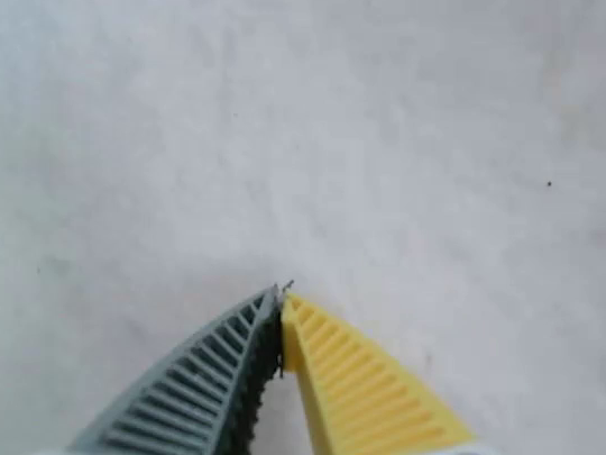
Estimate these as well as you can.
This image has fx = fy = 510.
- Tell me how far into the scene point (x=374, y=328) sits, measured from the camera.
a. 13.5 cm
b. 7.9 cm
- a. 13.5 cm
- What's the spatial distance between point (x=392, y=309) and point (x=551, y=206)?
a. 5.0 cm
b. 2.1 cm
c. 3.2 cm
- a. 5.0 cm
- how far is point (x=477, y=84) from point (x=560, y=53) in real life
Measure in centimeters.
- 2.3 cm.
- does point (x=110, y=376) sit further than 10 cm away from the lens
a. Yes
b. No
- a. Yes
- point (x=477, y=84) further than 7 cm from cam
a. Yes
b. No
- a. Yes
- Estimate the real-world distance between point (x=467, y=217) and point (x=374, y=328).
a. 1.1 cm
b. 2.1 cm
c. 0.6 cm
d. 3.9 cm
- d. 3.9 cm
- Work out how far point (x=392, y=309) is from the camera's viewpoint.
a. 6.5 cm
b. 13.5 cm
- b. 13.5 cm
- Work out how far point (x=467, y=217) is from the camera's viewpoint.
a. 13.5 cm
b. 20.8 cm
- a. 13.5 cm
